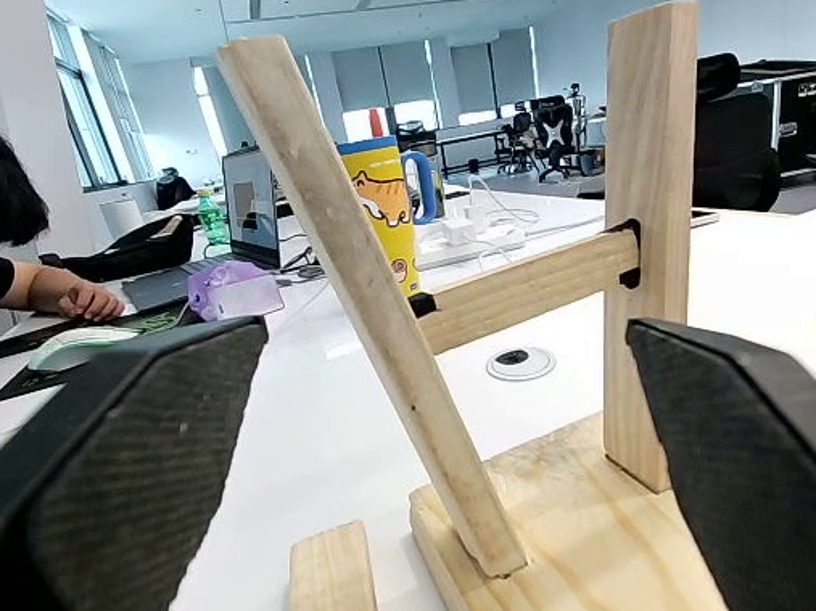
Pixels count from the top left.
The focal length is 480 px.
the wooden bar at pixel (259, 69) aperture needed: 1.9 centimetres
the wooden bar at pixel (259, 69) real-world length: 21.1 centimetres
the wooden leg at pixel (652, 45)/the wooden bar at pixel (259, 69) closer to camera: The wooden bar
